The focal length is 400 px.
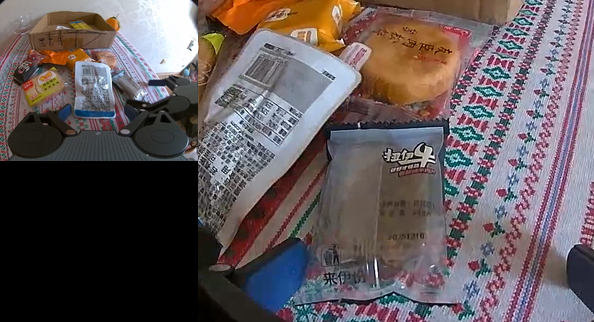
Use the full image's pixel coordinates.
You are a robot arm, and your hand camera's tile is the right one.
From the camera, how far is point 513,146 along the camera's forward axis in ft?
0.61

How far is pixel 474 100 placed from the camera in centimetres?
20.9

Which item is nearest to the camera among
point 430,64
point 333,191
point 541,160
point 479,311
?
point 479,311

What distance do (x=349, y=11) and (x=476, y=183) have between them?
0.487 ft

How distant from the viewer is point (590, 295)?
0.11 metres

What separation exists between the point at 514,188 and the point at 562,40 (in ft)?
0.44

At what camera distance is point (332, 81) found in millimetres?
186

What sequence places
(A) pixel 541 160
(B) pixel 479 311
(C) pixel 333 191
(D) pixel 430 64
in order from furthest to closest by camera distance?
1. (D) pixel 430 64
2. (A) pixel 541 160
3. (C) pixel 333 191
4. (B) pixel 479 311

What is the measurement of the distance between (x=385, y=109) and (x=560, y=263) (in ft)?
0.36

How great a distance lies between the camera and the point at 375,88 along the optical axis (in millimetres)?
200

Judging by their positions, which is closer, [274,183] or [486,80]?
[274,183]

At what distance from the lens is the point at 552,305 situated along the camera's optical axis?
13.4 cm

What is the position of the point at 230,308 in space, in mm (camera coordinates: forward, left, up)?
(73, 34, -30)

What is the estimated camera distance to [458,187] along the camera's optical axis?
0.17 meters

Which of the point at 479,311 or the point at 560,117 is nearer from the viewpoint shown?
the point at 479,311

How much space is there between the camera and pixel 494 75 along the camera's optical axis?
222 mm

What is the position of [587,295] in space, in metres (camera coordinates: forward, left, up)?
(0.108, -0.058, -0.042)

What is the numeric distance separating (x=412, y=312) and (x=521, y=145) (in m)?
0.10

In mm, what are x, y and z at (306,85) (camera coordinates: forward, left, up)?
(186, 43, 36)

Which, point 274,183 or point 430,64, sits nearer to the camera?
point 274,183

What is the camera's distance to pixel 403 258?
0.452 feet

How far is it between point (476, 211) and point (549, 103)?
8.2 cm
